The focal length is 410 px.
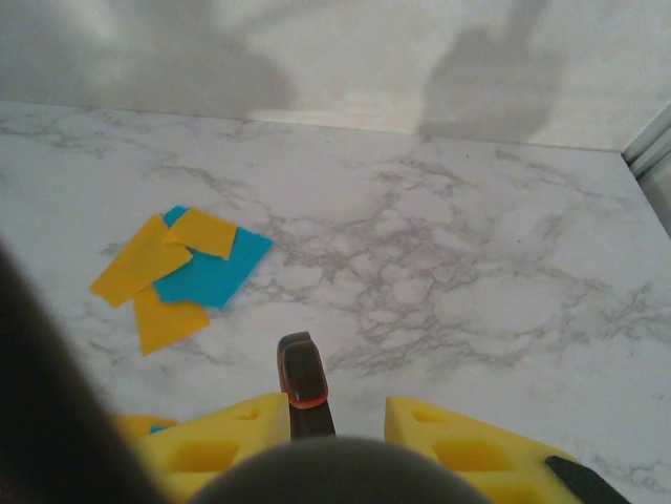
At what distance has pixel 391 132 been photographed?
0.458 metres

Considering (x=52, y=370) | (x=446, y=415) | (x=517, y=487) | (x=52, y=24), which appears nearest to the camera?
(x=517, y=487)

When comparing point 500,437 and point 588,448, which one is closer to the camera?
point 500,437

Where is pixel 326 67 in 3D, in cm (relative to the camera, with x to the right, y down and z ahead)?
(-0.8, -17.6, 38.5)

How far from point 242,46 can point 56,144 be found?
0.195 metres

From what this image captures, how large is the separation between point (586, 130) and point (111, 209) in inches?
19.92

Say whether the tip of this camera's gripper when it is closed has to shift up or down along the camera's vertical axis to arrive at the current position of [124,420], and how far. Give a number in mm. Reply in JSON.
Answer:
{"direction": "down", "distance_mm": 71}

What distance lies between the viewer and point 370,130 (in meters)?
0.454

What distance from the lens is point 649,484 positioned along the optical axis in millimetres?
296

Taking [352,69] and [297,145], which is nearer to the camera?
[352,69]

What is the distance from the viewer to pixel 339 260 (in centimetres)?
35.8

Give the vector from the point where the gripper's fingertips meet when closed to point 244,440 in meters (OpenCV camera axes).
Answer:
(-0.016, -0.005, -0.025)

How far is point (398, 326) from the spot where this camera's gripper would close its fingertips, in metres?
0.246

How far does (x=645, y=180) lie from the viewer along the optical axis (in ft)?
1.615

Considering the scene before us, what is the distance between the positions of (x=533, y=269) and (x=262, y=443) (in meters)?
0.376

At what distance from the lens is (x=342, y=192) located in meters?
0.400

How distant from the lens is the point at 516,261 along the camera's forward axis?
0.387 m

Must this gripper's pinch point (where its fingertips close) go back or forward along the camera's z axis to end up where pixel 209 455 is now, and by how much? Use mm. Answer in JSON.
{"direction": "back", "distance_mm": 22}

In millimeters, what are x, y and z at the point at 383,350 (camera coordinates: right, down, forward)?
(37, 73, 320)

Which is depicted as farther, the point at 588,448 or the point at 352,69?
the point at 352,69

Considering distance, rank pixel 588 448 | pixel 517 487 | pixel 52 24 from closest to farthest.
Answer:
pixel 517 487, pixel 588 448, pixel 52 24

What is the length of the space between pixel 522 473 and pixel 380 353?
26.4 cm

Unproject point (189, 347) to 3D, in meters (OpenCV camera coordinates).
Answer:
(-0.106, 0.066, 0.299)

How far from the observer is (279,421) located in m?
0.079

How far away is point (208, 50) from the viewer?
1.192 ft

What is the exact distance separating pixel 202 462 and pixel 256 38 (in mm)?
365

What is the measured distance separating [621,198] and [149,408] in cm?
51.0
